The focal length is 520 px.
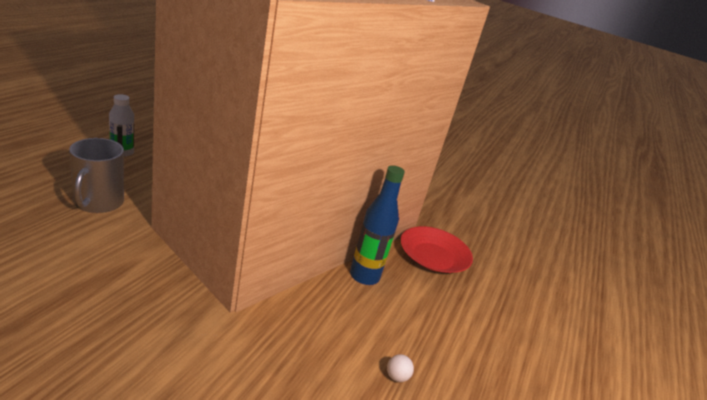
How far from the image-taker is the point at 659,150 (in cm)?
204.1

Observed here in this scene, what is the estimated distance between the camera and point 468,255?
1.082m

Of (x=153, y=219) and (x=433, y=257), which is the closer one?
(x=153, y=219)

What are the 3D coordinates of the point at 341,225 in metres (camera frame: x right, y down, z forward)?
(-0.022, 0.045, 0.926)

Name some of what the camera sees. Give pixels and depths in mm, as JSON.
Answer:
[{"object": "mug", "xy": [97, 175], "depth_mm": 929}, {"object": "plate", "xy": [436, 249], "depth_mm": 1105}, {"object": "ball", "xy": [400, 367], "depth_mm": 765}, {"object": "bottle", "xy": [122, 124], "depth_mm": 1116}]

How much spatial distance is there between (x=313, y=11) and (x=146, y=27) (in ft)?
5.159

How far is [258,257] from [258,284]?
0.060m

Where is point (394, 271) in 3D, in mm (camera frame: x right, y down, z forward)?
(81, 140, 1017)

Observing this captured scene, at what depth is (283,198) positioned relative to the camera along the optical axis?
77.2 centimetres

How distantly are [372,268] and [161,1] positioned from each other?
0.552m

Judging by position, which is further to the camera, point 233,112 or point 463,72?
point 463,72

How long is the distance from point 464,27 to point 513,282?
521mm

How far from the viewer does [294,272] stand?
2.944 ft

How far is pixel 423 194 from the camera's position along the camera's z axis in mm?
1093

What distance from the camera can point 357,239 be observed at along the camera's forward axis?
39.07 inches

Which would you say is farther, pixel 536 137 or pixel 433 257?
pixel 536 137

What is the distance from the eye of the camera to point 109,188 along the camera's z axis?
95.6cm

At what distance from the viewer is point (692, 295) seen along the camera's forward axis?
118.0cm
